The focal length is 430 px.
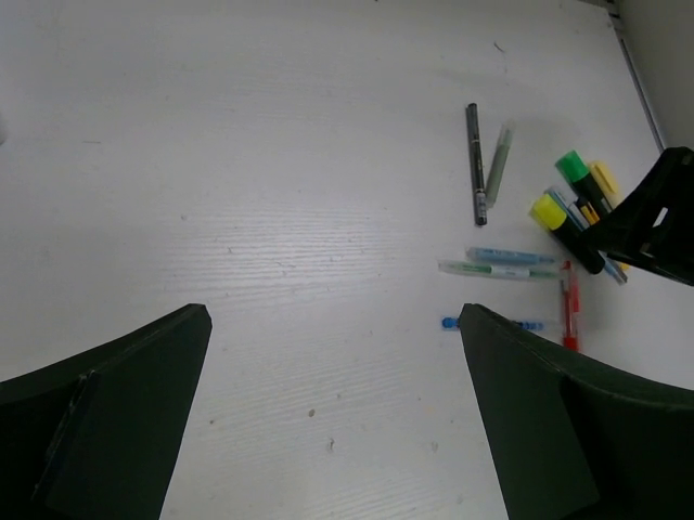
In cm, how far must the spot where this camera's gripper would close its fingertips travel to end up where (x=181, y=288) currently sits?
18.8

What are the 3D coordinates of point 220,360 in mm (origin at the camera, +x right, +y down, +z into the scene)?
(-91, 66, 296)

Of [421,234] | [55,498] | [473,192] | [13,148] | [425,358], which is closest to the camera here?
[55,498]

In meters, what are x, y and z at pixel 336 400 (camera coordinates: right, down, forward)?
(-0.010, 0.101, 0.320)

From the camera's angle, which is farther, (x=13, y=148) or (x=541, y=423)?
(x=13, y=148)

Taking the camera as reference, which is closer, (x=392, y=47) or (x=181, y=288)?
(x=181, y=288)

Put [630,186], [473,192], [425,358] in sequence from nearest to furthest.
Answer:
[425,358]
[473,192]
[630,186]

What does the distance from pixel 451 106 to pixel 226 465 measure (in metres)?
0.400

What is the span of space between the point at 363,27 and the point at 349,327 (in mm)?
313

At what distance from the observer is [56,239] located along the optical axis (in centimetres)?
27.7

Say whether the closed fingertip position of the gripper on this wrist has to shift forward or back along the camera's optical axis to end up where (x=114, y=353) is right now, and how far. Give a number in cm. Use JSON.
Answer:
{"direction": "back", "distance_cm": 5.2}

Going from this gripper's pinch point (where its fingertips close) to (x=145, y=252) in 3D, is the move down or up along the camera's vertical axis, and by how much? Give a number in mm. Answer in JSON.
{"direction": "up", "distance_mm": 25}

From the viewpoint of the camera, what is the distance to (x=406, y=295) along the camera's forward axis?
36.9cm

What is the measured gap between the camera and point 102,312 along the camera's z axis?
0.904ft

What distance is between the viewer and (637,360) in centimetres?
46.1

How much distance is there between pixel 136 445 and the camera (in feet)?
0.328

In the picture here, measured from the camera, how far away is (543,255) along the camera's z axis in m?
0.447

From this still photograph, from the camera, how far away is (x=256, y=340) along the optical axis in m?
0.309

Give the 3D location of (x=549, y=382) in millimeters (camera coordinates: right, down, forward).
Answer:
(40, 24, 85)

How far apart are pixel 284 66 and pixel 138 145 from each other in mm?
152

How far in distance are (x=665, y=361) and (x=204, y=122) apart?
1.790 ft

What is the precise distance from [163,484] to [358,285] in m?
0.250

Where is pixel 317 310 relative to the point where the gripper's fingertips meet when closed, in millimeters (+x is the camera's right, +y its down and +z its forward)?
(-20, 19, 184)

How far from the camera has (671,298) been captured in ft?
1.695

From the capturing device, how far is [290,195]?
0.352m

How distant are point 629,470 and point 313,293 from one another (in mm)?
283

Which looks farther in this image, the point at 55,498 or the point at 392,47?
the point at 392,47
